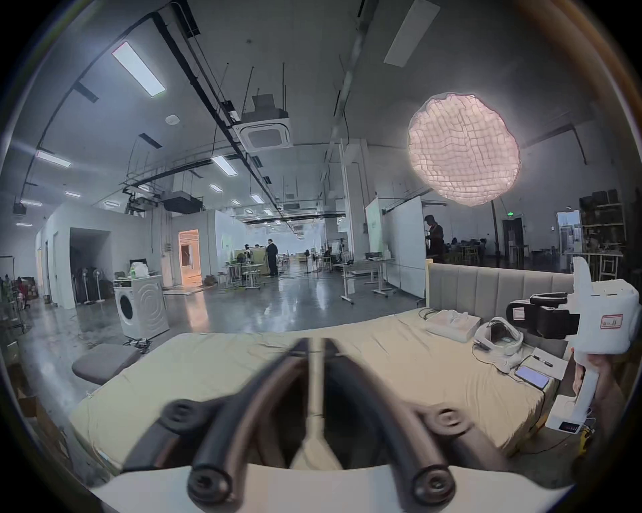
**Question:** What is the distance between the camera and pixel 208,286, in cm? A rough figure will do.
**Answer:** 623 centimeters

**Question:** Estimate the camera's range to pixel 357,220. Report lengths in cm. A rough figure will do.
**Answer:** 638 centimeters

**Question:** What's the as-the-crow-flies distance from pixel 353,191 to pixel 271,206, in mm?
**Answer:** 3625 millimeters

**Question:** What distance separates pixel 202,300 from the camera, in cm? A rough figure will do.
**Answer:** 429 centimeters

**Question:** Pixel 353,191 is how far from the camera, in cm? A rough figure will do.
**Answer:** 638 centimeters

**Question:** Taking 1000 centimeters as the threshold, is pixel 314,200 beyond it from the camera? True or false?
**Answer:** False

